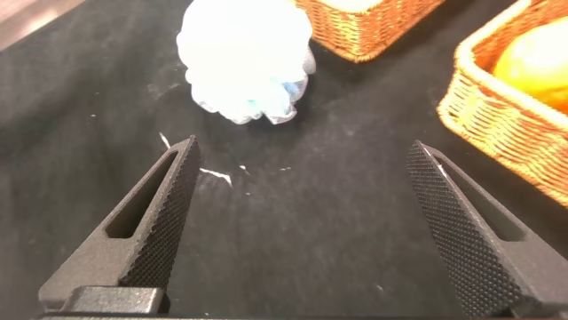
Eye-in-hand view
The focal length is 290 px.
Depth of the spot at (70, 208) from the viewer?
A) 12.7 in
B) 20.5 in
A)

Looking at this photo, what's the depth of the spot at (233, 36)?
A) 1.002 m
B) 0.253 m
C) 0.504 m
B)

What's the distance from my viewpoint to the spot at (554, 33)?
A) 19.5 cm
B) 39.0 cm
A)

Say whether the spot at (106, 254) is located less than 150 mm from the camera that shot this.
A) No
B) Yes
B)

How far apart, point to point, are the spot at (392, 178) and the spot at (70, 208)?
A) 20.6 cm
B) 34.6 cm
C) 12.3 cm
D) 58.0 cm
B)

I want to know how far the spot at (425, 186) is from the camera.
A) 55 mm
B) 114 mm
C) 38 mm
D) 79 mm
B)

